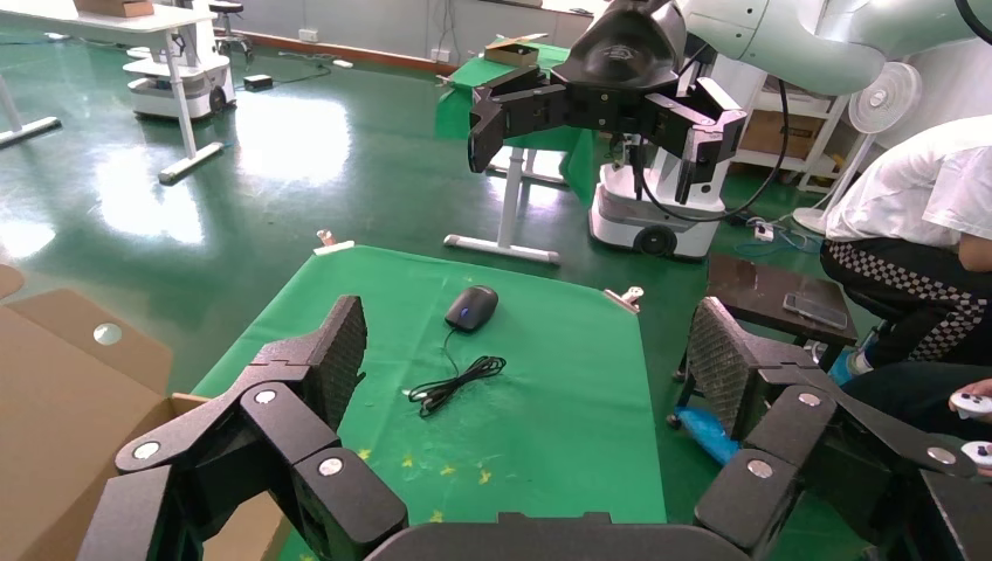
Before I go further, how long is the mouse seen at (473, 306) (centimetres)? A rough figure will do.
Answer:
Roughly 9cm.
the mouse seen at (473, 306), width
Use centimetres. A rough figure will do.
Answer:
Roughly 6cm.
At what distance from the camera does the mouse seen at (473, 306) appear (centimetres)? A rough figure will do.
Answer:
Roughly 81cm.
